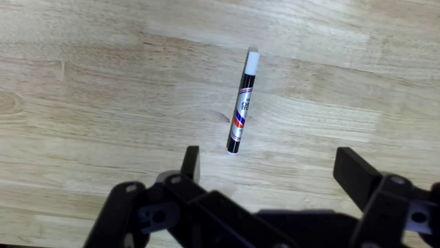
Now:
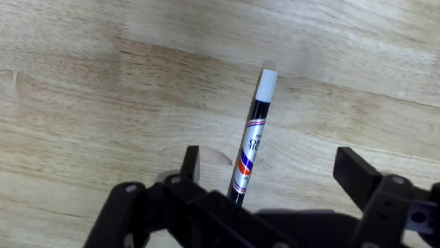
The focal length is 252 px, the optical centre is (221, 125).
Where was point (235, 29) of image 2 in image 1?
[227, 23]
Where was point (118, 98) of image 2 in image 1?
[143, 78]
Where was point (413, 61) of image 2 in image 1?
[354, 41]
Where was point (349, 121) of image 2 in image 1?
[311, 86]
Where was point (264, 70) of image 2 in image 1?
[250, 52]
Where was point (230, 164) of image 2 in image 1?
[228, 121]
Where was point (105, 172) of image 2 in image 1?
[136, 133]
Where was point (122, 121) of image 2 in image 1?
[147, 95]
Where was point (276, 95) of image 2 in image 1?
[259, 69]
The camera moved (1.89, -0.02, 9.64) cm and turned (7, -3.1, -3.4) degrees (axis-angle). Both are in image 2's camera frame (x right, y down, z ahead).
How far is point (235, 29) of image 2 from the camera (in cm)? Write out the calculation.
In image 1: (227, 23)
Lens distortion: small
Without the rotation = (227, 23) rotated by (-7, 3.1, 3.4) degrees = (245, 58)
Shift in y = 58 - 29 = 29 px
Pixels from centre = 58 - 125 = -67 px
Depth = (focal length * move down - pixels from centre * move ahead) / shift = (252 * (-0.02) - (-67) * 9.64) / 29 = (-5.04 - (-645.88)) / 29 = 640.84 / 29 = 22.1 cm
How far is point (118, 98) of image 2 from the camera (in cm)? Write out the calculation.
In image 1: (143, 78)
Lens distortion: small
Without the rotation = (143, 78) rotated by (-7, 3.1, 3.4) degrees = (161, 106)
Shift in x = 161 - 118 = 43 px
Pixels from centre = 161 - 221 = -60 px
Depth = (focal length * move right - pixels from centre * move ahead) / shift = (252 * 1.89 - (-60) * 9.64) / 43 = (476.28 - (-578.4)) / 43 = 1054.68 / 43 = 24.5 cm
